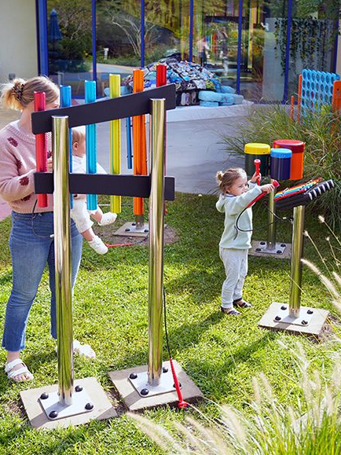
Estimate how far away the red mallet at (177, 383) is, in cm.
439.1
